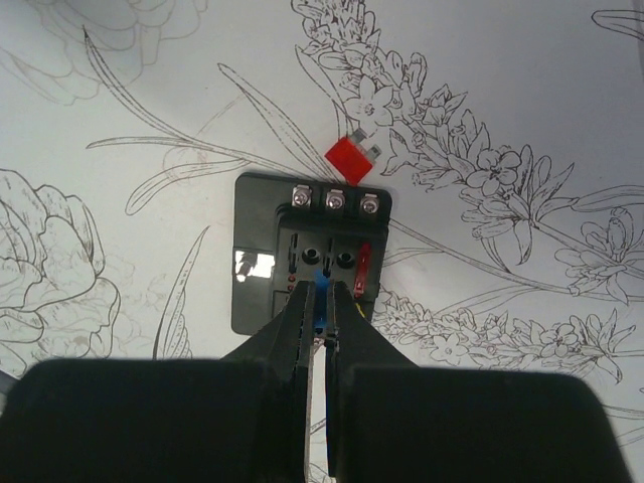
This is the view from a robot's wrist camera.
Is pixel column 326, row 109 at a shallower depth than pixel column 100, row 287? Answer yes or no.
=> Yes
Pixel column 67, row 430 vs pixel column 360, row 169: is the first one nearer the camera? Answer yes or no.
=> Yes
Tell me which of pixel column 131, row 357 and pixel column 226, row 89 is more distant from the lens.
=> pixel column 131, row 357
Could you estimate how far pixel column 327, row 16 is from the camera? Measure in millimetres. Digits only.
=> 153
